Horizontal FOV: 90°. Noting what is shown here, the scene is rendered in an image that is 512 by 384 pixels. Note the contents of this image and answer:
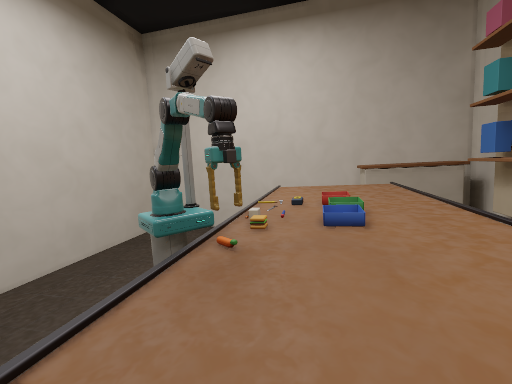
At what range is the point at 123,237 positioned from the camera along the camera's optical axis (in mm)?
3796

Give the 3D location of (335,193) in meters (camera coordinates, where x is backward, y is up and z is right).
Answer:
(-1.462, -0.009, 0.453)

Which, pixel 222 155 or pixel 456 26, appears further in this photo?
pixel 456 26

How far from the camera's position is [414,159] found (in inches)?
140.47

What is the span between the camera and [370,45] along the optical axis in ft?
11.56

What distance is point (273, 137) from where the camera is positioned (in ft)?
13.11

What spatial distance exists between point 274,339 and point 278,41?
4.24 m

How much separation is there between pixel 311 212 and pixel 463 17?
12.789 ft

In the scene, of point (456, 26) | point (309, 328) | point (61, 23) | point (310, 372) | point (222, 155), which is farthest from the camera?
point (456, 26)

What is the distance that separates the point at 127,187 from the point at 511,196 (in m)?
4.64

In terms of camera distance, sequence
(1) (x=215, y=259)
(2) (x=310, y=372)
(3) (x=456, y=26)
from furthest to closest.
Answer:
(3) (x=456, y=26) > (1) (x=215, y=259) > (2) (x=310, y=372)

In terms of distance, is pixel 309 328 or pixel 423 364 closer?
pixel 423 364

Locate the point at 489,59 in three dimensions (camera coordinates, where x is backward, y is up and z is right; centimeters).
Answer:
(-299.8, 154.9, 273.0)

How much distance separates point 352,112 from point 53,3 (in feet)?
12.68

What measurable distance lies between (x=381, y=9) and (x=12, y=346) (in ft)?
16.51

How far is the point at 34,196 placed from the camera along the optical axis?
2.63 metres

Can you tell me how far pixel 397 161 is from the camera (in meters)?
3.62

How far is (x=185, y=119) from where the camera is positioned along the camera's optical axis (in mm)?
1009

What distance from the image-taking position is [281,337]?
351mm

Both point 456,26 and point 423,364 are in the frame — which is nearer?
point 423,364

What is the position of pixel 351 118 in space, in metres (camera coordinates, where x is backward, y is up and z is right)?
(-3.695, 1.059, 1.376)

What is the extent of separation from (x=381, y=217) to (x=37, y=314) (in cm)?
250.2

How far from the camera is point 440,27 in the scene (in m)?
3.31
